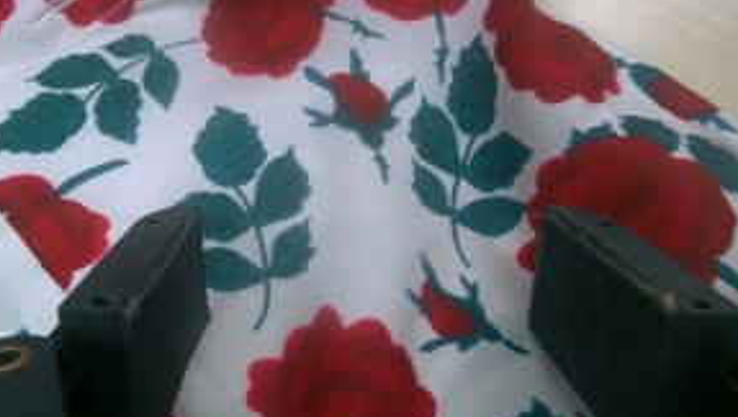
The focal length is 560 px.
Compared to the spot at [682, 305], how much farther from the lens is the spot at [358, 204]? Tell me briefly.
Roughly 47 mm.
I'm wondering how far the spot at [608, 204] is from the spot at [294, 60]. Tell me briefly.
My estimate is 73 mm.
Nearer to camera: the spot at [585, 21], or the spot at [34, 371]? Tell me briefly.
the spot at [34, 371]
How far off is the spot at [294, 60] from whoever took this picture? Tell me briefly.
The camera is 129 mm from the spot at [294, 60].
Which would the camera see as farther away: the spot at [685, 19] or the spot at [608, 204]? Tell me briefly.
The spot at [685, 19] is farther.
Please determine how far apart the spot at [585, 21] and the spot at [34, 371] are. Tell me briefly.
142 mm
